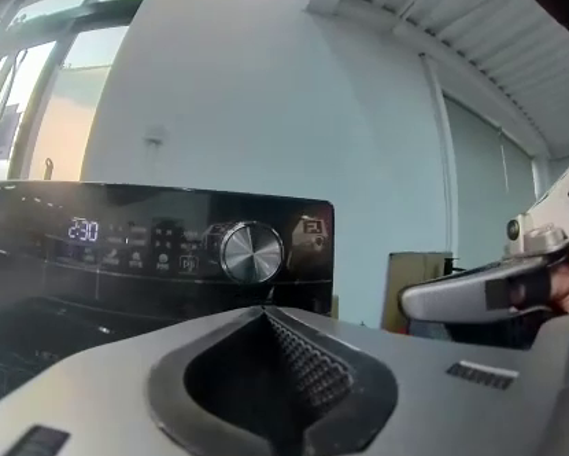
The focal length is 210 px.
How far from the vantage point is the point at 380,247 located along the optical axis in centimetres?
122.1

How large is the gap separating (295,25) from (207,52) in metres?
0.644

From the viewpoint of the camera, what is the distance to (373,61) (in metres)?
1.185

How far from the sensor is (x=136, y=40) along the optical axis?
708mm

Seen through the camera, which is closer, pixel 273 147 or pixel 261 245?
pixel 261 245

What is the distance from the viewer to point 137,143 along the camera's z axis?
0.781 metres

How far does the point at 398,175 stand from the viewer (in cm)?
124.9

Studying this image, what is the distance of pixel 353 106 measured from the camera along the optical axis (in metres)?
1.127

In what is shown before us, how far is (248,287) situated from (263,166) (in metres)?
0.887

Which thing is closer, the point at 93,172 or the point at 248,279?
the point at 248,279

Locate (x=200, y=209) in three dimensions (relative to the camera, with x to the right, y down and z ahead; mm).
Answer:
(-74, -16, 173)

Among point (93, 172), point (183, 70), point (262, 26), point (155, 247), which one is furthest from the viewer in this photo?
point (262, 26)

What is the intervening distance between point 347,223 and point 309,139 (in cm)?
50.5

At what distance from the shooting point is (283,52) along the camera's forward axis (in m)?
0.976

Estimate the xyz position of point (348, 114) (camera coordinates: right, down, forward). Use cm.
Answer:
(40.3, -67.3, 111.9)

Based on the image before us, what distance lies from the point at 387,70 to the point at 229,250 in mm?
1793

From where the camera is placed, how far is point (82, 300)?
0.424ft

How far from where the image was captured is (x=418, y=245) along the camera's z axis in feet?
4.336

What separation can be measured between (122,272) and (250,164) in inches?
34.89

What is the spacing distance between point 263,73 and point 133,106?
2.361 ft

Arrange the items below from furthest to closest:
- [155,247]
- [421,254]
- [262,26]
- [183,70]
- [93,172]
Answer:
[421,254], [262,26], [183,70], [93,172], [155,247]

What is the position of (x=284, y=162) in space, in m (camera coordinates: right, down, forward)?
(0.003, -0.330, 1.009)

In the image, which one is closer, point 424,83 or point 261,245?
point 261,245
